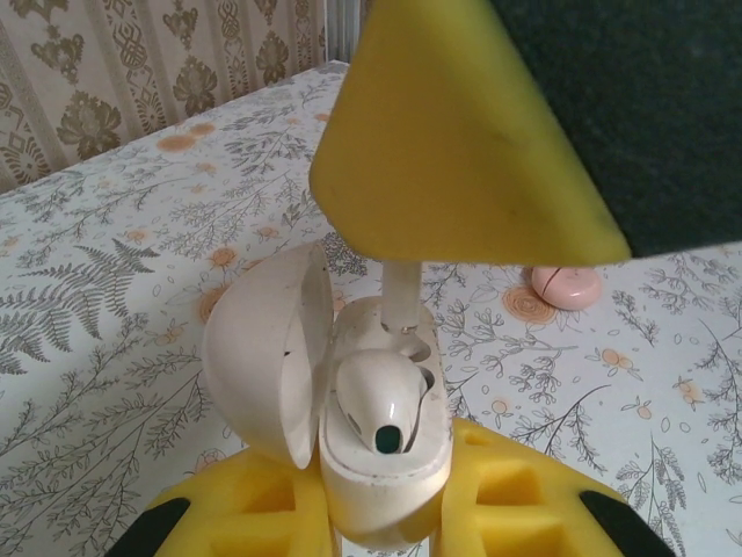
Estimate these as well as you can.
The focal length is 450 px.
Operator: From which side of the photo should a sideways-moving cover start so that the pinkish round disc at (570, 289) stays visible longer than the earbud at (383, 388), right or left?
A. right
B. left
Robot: B
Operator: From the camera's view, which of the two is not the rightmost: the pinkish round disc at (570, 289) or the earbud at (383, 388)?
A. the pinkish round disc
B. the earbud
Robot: B
